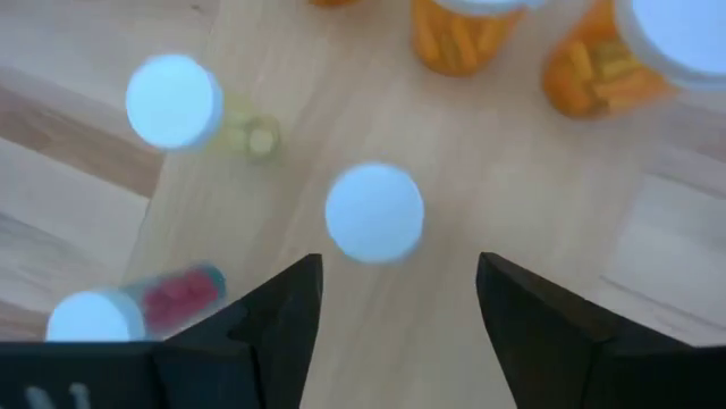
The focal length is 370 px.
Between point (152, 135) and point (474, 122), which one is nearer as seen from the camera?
point (152, 135)

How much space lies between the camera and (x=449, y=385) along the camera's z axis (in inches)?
6.28

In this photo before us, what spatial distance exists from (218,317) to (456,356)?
0.400 feet

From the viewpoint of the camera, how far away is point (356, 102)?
0.535ft

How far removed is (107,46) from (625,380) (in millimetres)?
288

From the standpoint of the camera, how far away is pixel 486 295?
0.098m

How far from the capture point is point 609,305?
19.3 cm

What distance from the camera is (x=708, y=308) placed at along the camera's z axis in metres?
0.188

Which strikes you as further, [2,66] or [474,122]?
[2,66]

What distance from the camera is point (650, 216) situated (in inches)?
7.50

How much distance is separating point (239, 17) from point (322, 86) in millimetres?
54

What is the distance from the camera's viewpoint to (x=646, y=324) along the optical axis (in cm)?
19.1

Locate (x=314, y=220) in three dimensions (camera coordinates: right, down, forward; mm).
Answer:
(-24, 7, 169)

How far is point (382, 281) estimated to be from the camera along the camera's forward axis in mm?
163

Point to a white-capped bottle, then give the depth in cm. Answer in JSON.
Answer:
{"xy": [374, 213], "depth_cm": 9.7}

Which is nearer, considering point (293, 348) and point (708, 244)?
point (293, 348)

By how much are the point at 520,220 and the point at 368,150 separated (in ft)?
0.233

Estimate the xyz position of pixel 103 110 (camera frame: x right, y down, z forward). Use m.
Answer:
(-0.162, -0.059, 0.224)
